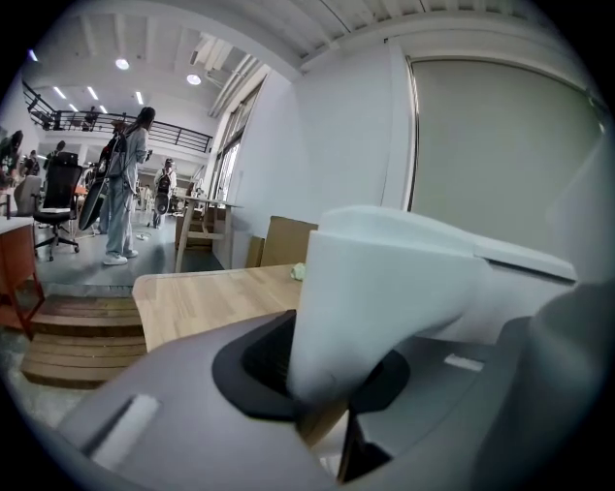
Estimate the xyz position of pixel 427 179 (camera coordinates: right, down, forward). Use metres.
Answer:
(0.684, -0.374, 0.657)

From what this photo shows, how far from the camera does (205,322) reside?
0.280m

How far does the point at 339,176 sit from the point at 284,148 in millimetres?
768

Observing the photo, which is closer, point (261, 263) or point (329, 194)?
point (329, 194)

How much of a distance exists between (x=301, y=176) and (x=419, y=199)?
836 millimetres

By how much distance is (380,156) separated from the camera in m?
0.674

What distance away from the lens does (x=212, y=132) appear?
4.738m

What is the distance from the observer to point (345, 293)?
0.060 meters

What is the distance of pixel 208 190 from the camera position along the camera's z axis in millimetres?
4871

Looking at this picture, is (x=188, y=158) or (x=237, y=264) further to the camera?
(x=188, y=158)

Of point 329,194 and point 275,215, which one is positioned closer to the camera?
point 329,194

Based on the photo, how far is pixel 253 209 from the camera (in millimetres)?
1582

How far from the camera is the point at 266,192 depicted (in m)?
1.416

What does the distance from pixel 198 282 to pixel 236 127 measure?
19.023 feet

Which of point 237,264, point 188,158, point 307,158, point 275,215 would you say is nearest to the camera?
point 307,158

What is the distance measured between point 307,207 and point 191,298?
87.3 cm

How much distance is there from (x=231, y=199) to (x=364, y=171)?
2.075 m

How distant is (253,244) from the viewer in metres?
1.434

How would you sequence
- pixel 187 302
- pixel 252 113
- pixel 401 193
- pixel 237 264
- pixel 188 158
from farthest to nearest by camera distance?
pixel 188 158 → pixel 252 113 → pixel 237 264 → pixel 401 193 → pixel 187 302

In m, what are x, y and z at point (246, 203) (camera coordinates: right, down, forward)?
(-0.760, -0.523, 1.722)

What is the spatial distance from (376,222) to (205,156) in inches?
296.22

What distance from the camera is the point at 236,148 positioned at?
325.9 cm

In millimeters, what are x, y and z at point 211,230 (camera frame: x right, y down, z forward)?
(-1485, -238, 2038)
